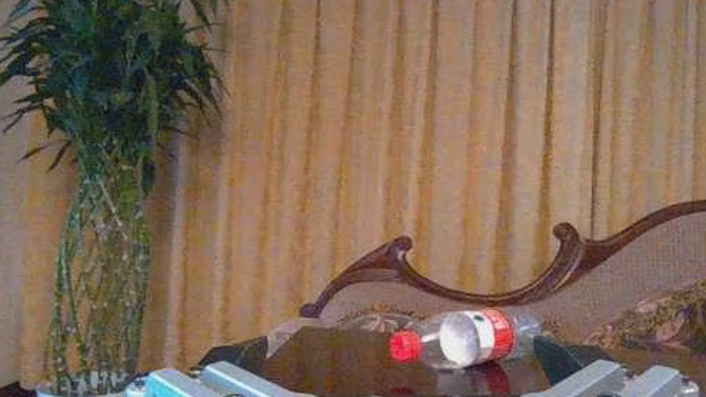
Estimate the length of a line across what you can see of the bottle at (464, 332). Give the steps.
Real size ≈ 6.2 cm
Edges: (463, 310), (468, 366)
Apparent size = sqrt((468 - 463)^2 + (366 - 310)^2) = 56 px
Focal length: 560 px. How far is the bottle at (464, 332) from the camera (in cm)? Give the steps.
Distance from the camera = focal length * real size / apparent size = 560 * 6.2 / 56 = 62.0 cm
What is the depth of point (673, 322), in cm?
163.7
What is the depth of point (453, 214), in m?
2.474
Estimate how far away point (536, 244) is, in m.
2.419
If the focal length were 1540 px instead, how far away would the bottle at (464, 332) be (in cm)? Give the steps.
Distance from the camera = focal length * real size / apparent size = 1540 * 6.2 / 56 = 170.5 cm
